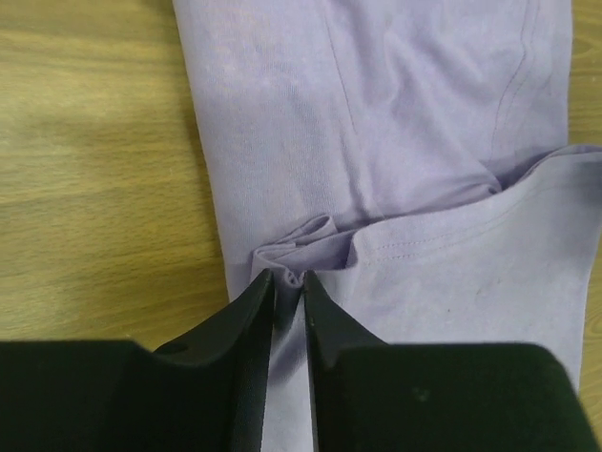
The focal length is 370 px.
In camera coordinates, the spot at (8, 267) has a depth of 0.134 m.
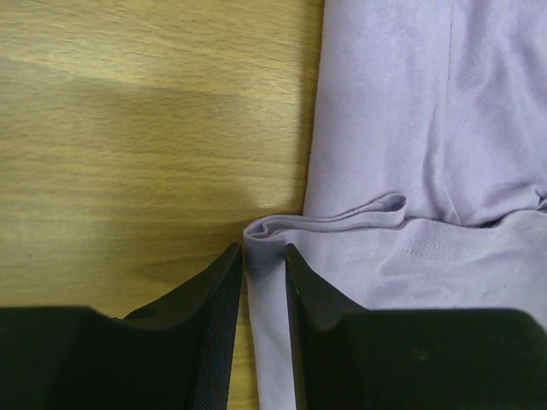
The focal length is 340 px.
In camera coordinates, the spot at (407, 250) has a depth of 0.176 m.
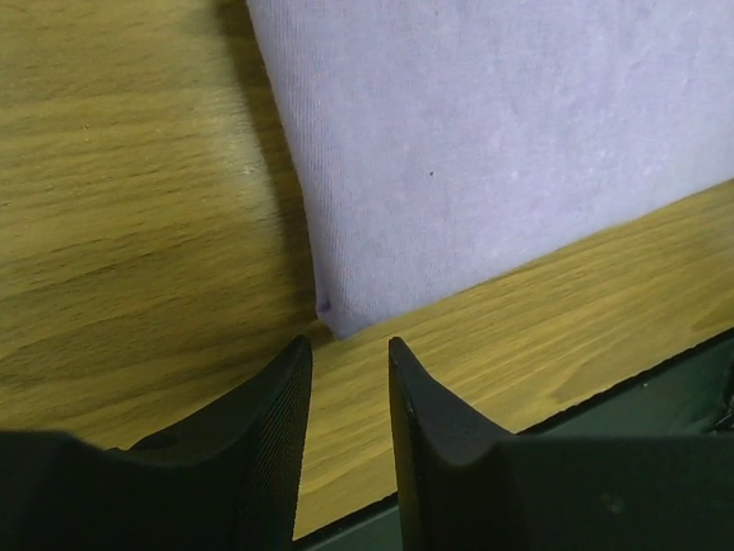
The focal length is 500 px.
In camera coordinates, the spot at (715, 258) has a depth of 0.256 m.
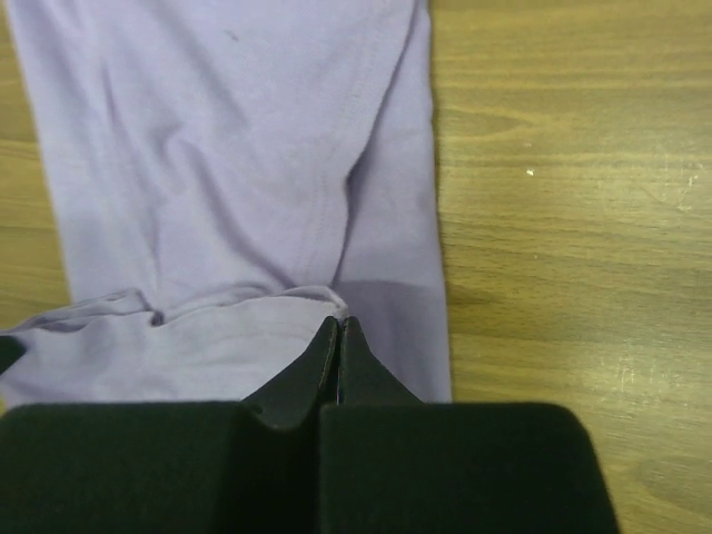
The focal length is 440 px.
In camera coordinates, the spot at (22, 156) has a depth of 0.276 m.
